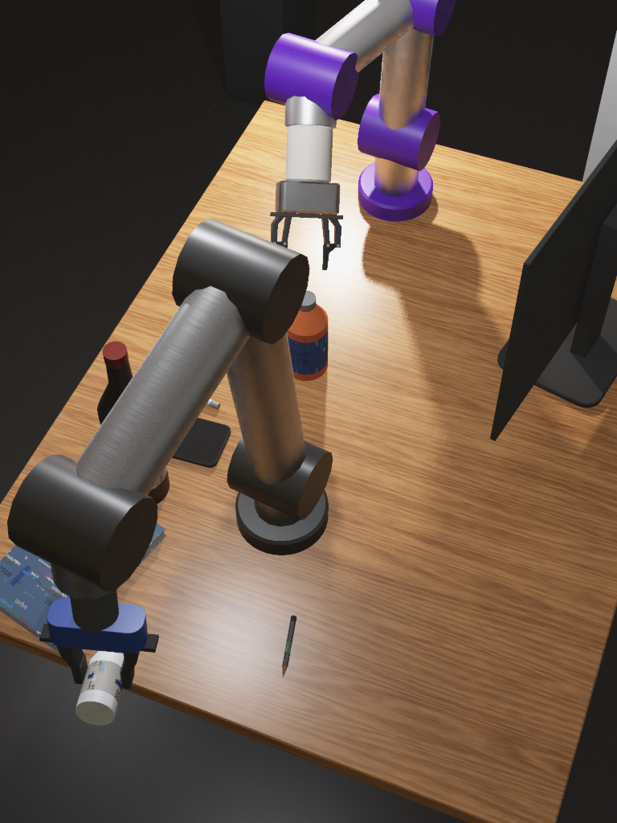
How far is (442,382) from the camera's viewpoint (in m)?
1.85

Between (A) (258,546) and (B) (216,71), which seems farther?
(B) (216,71)

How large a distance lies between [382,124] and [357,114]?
1.74 meters

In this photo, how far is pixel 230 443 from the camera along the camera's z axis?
1781 mm

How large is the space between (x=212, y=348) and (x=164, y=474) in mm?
531

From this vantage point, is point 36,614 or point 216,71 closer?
point 36,614

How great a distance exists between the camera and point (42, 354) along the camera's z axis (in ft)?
10.08

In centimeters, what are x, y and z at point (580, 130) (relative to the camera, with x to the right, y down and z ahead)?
(79.6, -82.2, 357.2)

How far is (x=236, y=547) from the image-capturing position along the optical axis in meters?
1.68

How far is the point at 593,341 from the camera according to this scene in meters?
1.86

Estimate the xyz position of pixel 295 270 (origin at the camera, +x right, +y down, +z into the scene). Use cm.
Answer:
(-1.3, -14.1, 122.1)

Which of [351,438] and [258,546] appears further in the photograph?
[351,438]

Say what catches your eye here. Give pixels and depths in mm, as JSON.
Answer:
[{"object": "pencil", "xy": [288, 644], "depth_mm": 1580}, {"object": "monitor", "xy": [565, 299], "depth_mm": 1671}]

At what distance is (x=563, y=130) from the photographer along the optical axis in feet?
11.72

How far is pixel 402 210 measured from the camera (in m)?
2.03

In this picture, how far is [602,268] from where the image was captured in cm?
170.9

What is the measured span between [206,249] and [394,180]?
2.840 feet

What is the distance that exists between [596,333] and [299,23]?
2.01m
